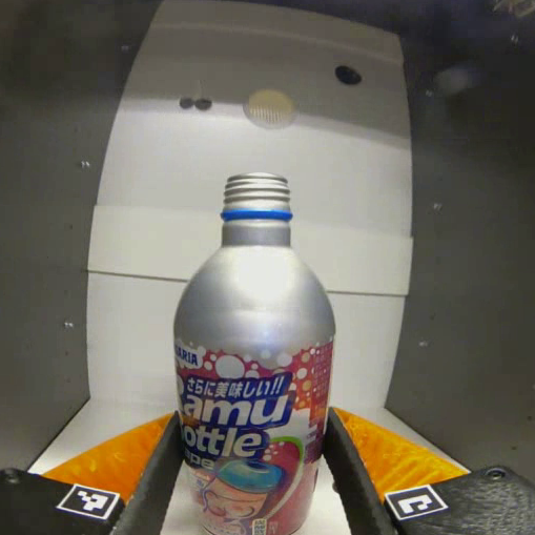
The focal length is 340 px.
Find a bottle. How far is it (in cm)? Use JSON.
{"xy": [253, 324], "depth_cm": 9.4}
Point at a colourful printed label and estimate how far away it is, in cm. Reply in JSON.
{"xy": [249, 394], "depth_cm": 9.3}
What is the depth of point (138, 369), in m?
0.30
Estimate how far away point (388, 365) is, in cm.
33.2
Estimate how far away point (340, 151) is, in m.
0.33
